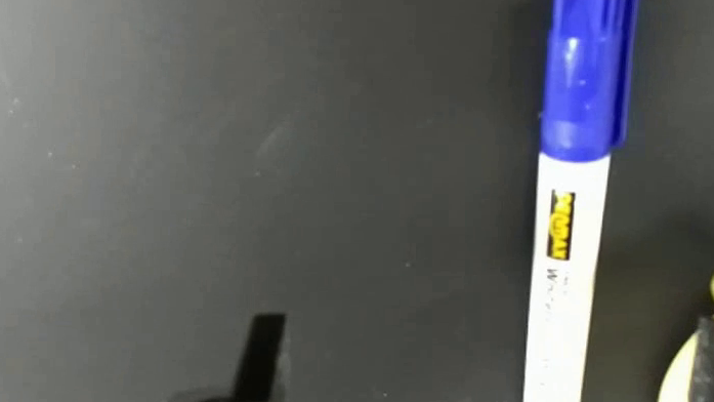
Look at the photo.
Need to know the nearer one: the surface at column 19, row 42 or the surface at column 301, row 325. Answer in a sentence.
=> Comparing the surface at column 19, row 42 and the surface at column 301, row 325, the smaller distance from the camera belongs to the surface at column 19, row 42.
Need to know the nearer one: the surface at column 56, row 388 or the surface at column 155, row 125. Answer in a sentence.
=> Comparing the surface at column 56, row 388 and the surface at column 155, row 125, the smaller distance from the camera belongs to the surface at column 155, row 125.
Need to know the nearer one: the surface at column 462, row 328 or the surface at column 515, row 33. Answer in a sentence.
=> Comparing the surface at column 462, row 328 and the surface at column 515, row 33, the smaller distance from the camera belongs to the surface at column 515, row 33.
